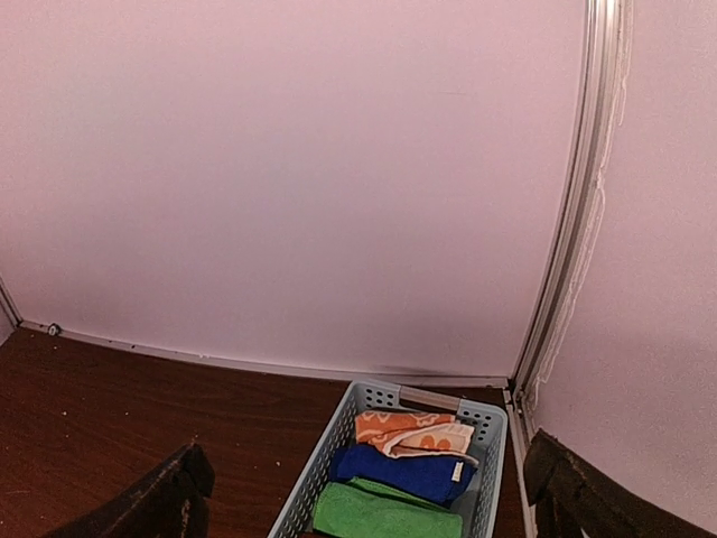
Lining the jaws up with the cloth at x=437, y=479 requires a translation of 3.2 in right and 11.5 in down.
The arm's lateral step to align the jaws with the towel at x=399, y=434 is 1.6 in right.
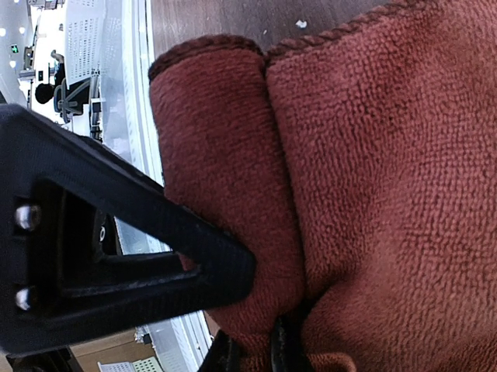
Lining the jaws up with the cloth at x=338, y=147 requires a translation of 0.8 in right and 2.8 in up.
